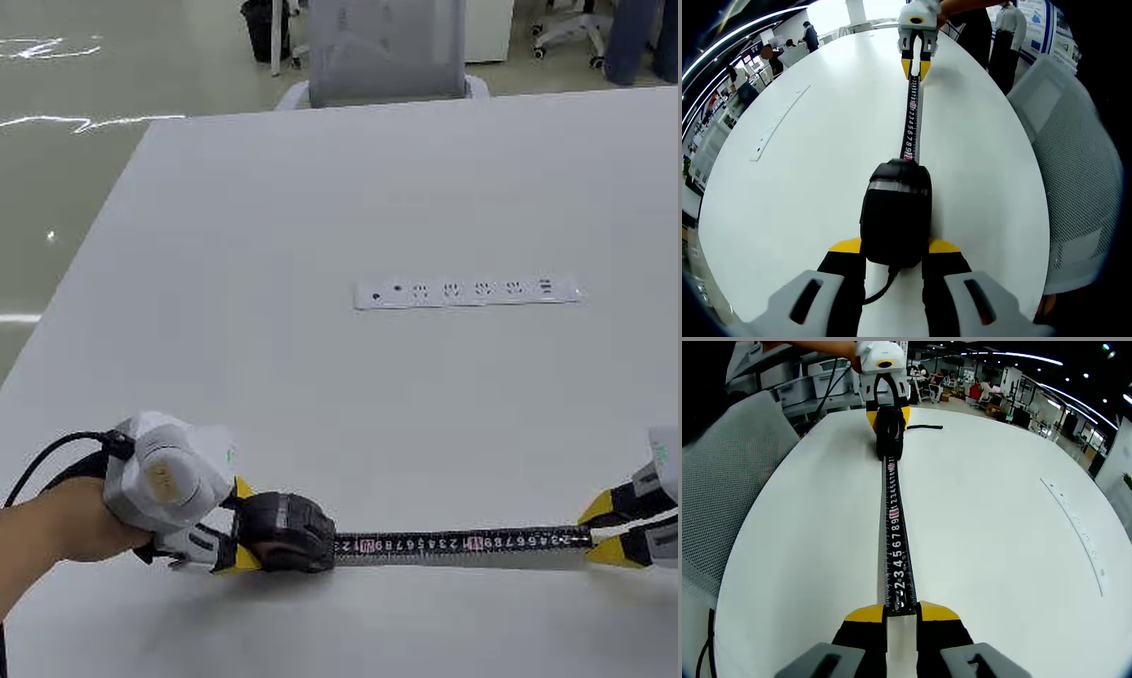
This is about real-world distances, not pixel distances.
distance between the spot at x=995, y=398 and the spot at x=1024, y=415	92.5 cm
the case near x=889, y=431 distance from the spot at x=896, y=540	17.6 cm
true distance the spot at x=926, y=532 to the blade near x=894, y=533	3.8 cm
the case near x=889, y=431 z-depth	25.1 cm
